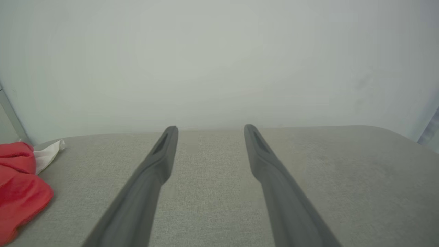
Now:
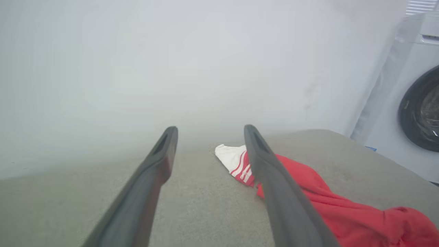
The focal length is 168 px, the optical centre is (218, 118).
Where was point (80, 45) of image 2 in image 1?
[131, 38]
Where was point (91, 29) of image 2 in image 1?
[139, 24]
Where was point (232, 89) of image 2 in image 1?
[266, 73]
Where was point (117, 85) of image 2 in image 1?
[160, 72]
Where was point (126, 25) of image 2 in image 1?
[166, 17]
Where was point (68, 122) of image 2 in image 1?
[124, 103]
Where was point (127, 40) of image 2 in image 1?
[167, 31]
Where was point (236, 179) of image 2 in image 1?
hidden
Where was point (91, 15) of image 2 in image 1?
[138, 12]
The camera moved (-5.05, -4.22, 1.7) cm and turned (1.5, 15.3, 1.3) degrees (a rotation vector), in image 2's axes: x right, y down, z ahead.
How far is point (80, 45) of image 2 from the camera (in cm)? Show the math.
Same point in image 1: (131, 38)
Lens distortion: too large to triangulate
Depth: about 42.0 cm
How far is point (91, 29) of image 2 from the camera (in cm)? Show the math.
Same point in image 1: (139, 24)
Lens distortion: too large to triangulate
Depth: about 41.5 cm
